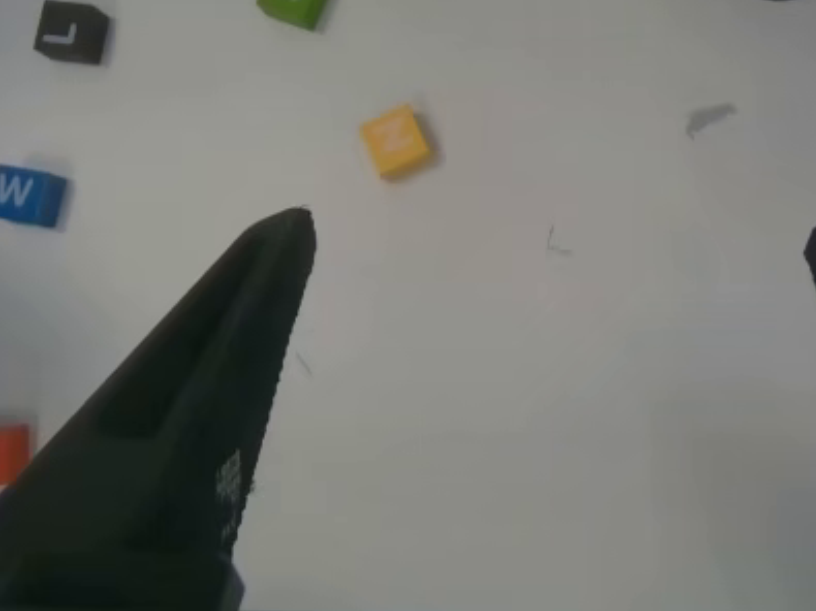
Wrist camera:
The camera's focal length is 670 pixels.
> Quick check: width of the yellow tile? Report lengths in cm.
2.9 centimeters
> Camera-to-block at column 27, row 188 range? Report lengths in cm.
35.6 centimeters
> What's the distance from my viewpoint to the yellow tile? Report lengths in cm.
34.8 centimeters
